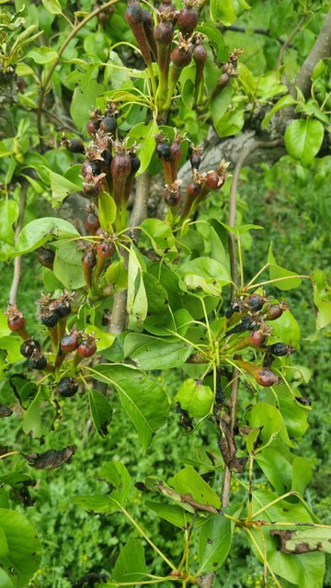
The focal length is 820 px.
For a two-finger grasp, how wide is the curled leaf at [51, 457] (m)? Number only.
0.017

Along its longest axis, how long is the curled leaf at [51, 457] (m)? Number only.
0.042

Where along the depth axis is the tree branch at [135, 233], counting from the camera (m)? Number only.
0.724

